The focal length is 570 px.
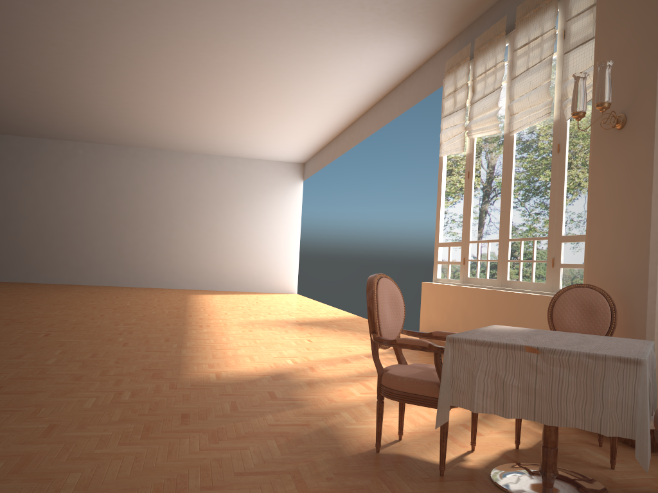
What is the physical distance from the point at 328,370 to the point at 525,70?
3393 millimetres

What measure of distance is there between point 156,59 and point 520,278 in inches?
257

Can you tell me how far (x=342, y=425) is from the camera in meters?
3.42

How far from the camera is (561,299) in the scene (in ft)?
11.4

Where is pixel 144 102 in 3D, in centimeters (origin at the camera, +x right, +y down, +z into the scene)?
(-369, -303, 1141)

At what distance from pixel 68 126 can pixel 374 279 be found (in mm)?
13206

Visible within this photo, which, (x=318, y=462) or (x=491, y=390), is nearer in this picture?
(x=491, y=390)

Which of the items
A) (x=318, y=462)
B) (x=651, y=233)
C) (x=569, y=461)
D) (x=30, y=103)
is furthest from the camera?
(x=30, y=103)

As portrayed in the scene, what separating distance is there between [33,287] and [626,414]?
1427 cm

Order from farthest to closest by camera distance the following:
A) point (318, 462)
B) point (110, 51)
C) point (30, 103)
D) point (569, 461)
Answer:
point (30, 103) → point (110, 51) → point (569, 461) → point (318, 462)

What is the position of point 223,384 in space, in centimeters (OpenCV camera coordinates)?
(-81, 101, 438)

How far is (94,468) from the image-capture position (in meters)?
2.53

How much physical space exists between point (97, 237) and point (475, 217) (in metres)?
12.6

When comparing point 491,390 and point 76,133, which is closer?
point 491,390

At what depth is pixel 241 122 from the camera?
12.7 m

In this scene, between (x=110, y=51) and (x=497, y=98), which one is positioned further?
(x=110, y=51)

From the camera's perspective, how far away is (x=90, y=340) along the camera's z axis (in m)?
6.16

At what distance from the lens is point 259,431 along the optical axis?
3.21 metres

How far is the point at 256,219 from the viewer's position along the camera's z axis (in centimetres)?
1710

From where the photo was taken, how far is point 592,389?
2207mm

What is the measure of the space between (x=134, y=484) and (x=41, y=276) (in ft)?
49.6

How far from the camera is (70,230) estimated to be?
15.9m

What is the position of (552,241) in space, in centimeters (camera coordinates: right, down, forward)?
(195, -10, 497)
